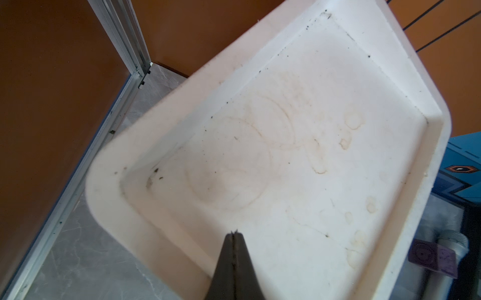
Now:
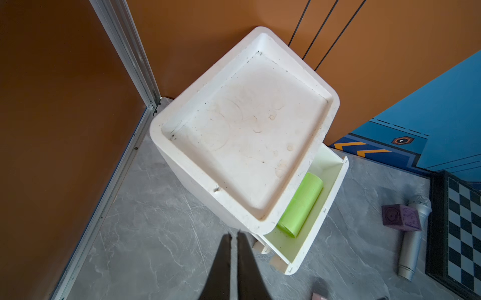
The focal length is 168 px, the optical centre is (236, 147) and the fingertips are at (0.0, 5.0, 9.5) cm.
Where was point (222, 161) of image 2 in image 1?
[254, 232]
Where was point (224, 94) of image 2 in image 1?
[264, 88]
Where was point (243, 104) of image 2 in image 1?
[296, 113]
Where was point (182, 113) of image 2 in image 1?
[179, 129]
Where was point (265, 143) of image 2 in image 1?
[332, 196]
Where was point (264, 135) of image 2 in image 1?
[331, 180]
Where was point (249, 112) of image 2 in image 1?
[306, 129]
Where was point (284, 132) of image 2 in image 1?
[363, 176]
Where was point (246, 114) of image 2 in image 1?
[301, 133]
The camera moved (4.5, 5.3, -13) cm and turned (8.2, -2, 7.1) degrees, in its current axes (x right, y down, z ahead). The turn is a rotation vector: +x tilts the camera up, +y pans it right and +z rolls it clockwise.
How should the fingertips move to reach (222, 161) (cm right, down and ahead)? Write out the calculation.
Match in image 1: (254, 232)
Lens distortion: small
Corrected for the turn = (254, 232) rotated by (-8.2, 2, -7.1) degrees = (275, 262)
Parallax in y = 262 - 161 = 101 px
Pixels from centre = 262 - 147 = 115 px
Depth = (focal length * move down - pixels from centre * move ahead) / parallax = (168 * 5.3 - 115 * (-13)) / 101 = (890.4 - (-1495)) / 101 = 2385.4 / 101 = 23.6 cm
Right of the camera: about -2.0 cm
Down from the camera: about 1.8 cm
From the fingertips = (right, down, depth) - fingertips = (-2.0, 1.8, 23.6) - (0.0, 5.0, 9.5) = (-2.0, -3.2, 14.1) cm
Between the fingers? no
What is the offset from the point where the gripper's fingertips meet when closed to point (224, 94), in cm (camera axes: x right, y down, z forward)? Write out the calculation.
Match in image 1: (264, 88)
Lens distortion: small
Corrected for the turn = (264, 88) rotated by (-8.2, 2, -7.1) degrees = (263, 110)
Parallax in x = 263 - 224 = 39 px
Pixels from centre = 263 - 236 = 27 px
Depth = (focal length * move right - pixels from centre * move ahead) / parallax = (168 * 4.5 - 27 * (-13)) / 39 = (756 - (-351)) / 39 = 1107 / 39 = 28.4 cm
Right of the camera: about -2.0 cm
Down from the camera: about -8.3 cm
From the fingertips = (right, down, depth) - fingertips = (-2.0, -8.3, 28.4) - (0.0, 5.0, 9.5) = (-2.0, -13.3, 18.9) cm
Between the fingers? no
